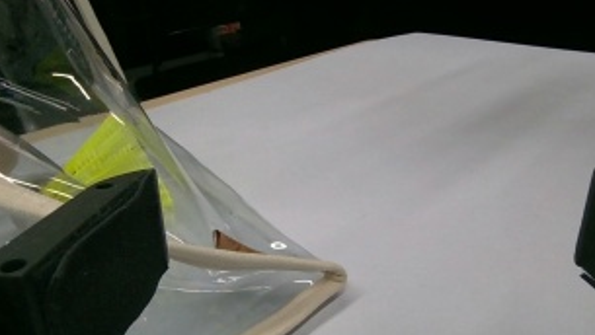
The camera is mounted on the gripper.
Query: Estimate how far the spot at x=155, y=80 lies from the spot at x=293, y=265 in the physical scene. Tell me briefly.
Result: That's roughly 118.5 centimetres.
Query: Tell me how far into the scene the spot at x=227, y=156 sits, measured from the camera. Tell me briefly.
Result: The depth is 34.0 centimetres.
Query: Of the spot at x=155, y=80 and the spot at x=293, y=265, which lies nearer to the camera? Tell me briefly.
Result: The spot at x=293, y=265 is in front.
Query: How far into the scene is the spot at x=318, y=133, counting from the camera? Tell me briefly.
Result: Roughly 36.5 centimetres from the viewpoint.
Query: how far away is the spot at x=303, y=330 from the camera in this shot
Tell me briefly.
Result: Close to 17.8 centimetres.
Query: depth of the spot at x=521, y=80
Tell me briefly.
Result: Approximately 45.7 centimetres.
